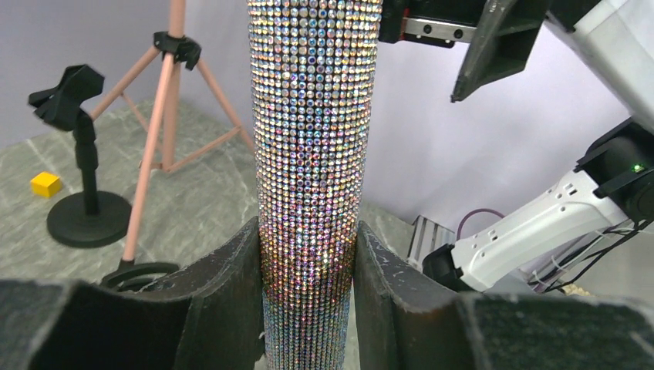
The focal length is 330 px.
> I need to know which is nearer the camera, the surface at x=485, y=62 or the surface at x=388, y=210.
the surface at x=485, y=62
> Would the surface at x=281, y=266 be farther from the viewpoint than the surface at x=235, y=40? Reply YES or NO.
NO
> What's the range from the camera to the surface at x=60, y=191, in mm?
~526 mm
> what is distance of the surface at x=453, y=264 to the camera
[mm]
~474 mm
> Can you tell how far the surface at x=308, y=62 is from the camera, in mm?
~87 mm
